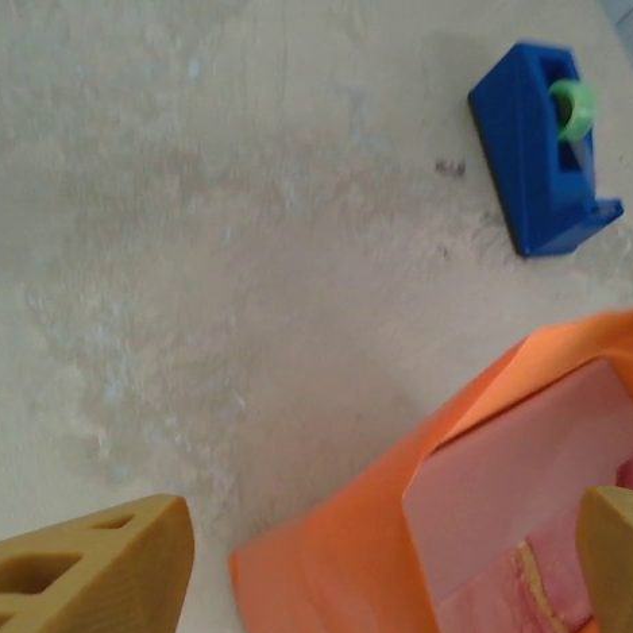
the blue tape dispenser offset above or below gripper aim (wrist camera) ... up 1.5 centimeters
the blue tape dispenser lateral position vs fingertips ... right 12.0 centimeters
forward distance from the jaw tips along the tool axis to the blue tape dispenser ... 33.2 centimeters
